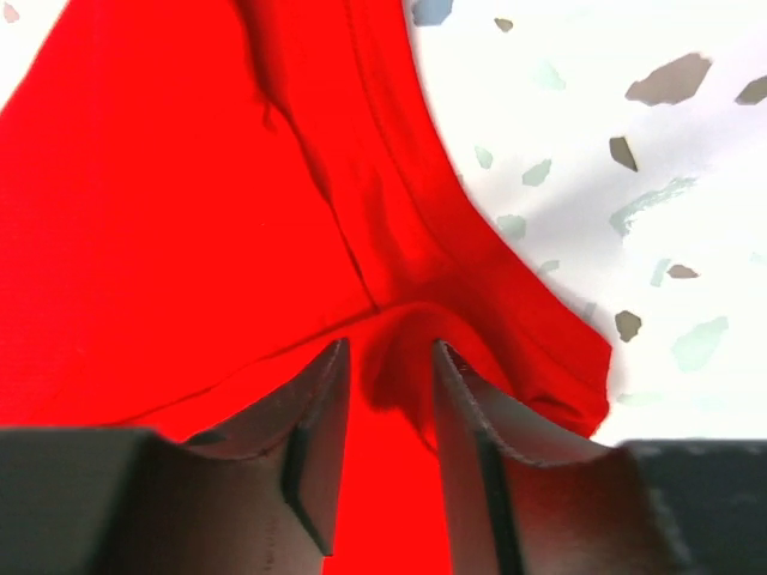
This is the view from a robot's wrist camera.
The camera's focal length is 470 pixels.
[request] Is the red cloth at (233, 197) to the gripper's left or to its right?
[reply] Left
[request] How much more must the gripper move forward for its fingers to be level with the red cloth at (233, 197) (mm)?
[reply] About 77 mm
